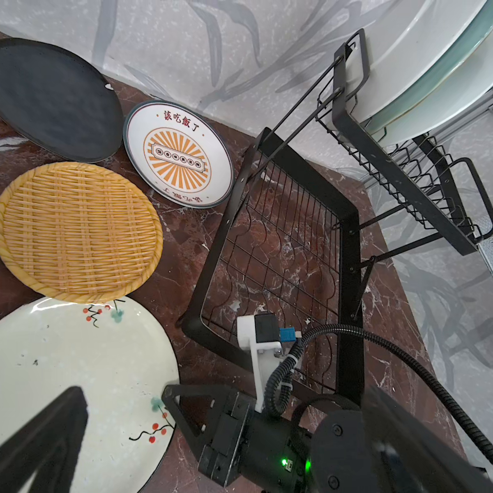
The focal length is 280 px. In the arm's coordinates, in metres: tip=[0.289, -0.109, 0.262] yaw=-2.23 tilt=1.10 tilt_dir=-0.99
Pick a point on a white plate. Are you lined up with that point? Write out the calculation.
White plate: pixel (57, 344)
Where the gripper would land if it went straight down: (86, 417)
Gap right in the picture ≈ -0.044 m
Gap up in the picture ≈ 0.060 m
Picture right, in the arm's axes = (cos(yaw), sin(yaw)) = (cos(-2.23), sin(-2.23)) = (-0.612, -0.790)
Picture up, in the arm's axes = (-sin(yaw), cos(yaw)) = (0.790, -0.612)
Move = gap right · picture right + gap up · picture up = -0.044 · (-0.612, -0.790) + 0.060 · (0.790, -0.612) = (0.074, -0.002) m
New position = tip + move = (0.289, -0.109) + (0.074, -0.002) = (0.363, -0.111) m
Distance to move = √(0.074² + (-0.002)²) = 0.074 m
Lined up (within 0.02 m)? 0.074 ≥ 0.02, so no
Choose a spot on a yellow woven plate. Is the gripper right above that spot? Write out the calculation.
Yellow woven plate: pixel (76, 221)
Where the gripper would land if it went straight down: (86, 417)
Gap right in the picture ≈ -0.058 m
Gap up in the picture ≈ 0.191 m
Picture right, in the arm's axes = (cos(yaw), sin(yaw)) = (cos(-2.23), sin(-2.23)) = (-0.612, -0.790)
Picture up, in the arm's axes = (-sin(yaw), cos(yaw)) = (0.790, -0.612)
Move = gap right · picture right + gap up · picture up = -0.058 · (-0.612, -0.790) + 0.191 · (0.790, -0.612) = (0.186, -0.071) m
New position = tip + move = (0.289, -0.109) + (0.186, -0.071) = (0.475, -0.180) m
Distance to move = √(0.186² + (-0.071)²) = 0.199 m
Lined up (within 0.02 m)? 0.199 ≥ 0.02, so no
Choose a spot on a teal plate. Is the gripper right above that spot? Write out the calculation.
Teal plate: pixel (385, 114)
Where the gripper would land if it went straight down: (86, 417)
Gap right in the picture ≈ 0.182 m
Gap up in the picture ≈ 0.246 m
Picture right, in the arm's axes = (cos(yaw), sin(yaw)) = (cos(-2.23), sin(-2.23)) = (-0.612, -0.790)
Picture up, in the arm's axes = (-sin(yaw), cos(yaw)) = (0.790, -0.612)
Move = gap right · picture right + gap up · picture up = 0.182 · (-0.612, -0.790) + 0.246 · (0.790, -0.612) = (0.083, -0.294) m
New position = tip + move = (0.289, -0.109) + (0.083, -0.294) = (0.372, -0.403) m
Distance to move = √(0.083² + (-0.294)²) = 0.305 m
Lined up (within 0.02 m)? 0.305 ≥ 0.02, so no
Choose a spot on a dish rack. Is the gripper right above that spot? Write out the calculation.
Dish rack: pixel (284, 264)
Where the gripper would land if it went straight down: (86, 417)
Gap right in the picture ≈ 0.296 m
Gap up in the picture ≈ 0.234 m
Picture right, in the arm's axes = (cos(yaw), sin(yaw)) = (cos(-2.23), sin(-2.23)) = (-0.612, -0.790)
Picture up, in the arm's axes = (-sin(yaw), cos(yaw)) = (0.790, -0.612)
Move = gap right · picture right + gap up · picture up = 0.296 · (-0.612, -0.790) + 0.234 · (0.790, -0.612) = (0.004, -0.377) m
New position = tip + move = (0.289, -0.109) + (0.004, -0.377) = (0.293, -0.486) m
Distance to move = √(0.004² + (-0.377)²) = 0.377 m
Lined up (within 0.02 m)? 0.377 ≥ 0.02, so no
